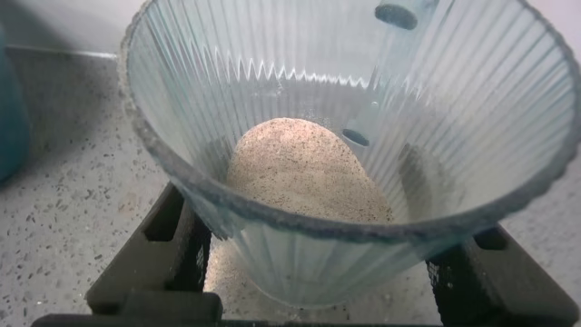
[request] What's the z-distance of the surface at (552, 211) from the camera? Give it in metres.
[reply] 0.205 m.
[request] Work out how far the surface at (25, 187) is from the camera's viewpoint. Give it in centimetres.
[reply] 18.5 cm.
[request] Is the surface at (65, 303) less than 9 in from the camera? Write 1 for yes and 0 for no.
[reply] 1
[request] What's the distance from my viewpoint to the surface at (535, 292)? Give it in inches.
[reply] 2.6 in.
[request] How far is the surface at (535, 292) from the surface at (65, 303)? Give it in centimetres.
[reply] 19.6 cm.
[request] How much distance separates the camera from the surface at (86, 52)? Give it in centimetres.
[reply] 25.8 cm.
